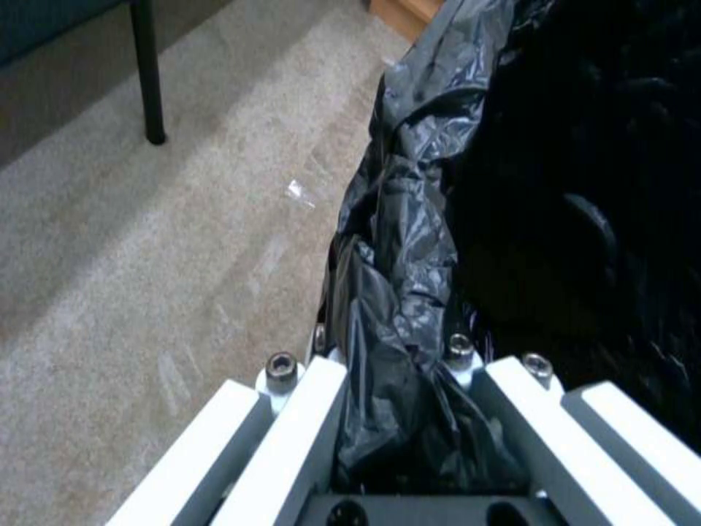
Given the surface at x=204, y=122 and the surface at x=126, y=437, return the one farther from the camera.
Seen from the camera, of the surface at x=204, y=122 and the surface at x=126, y=437 the further one is the surface at x=204, y=122.

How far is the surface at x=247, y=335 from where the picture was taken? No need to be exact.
The camera sees the surface at x=247, y=335 at a depth of 46 centimetres.

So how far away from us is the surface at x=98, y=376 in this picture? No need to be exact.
Along the camera's viewing axis, the surface at x=98, y=376 is 38 centimetres out.

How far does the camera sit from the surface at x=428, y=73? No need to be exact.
Seen from the camera, the surface at x=428, y=73 lies at a depth of 12 centimetres.

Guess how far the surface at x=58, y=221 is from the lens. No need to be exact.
The surface at x=58, y=221 sits 44 centimetres from the camera.

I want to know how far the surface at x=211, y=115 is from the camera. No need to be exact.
The surface at x=211, y=115 appears at a camera distance of 59 centimetres.

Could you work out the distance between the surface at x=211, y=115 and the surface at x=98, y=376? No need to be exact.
The surface at x=211, y=115 and the surface at x=98, y=376 are 35 centimetres apart.

